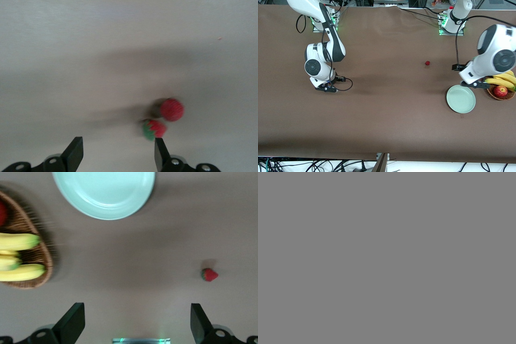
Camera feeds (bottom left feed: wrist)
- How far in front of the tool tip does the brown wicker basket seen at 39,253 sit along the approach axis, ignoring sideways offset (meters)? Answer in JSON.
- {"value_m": 0.290}
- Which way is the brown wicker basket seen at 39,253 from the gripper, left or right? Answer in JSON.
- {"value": "left"}
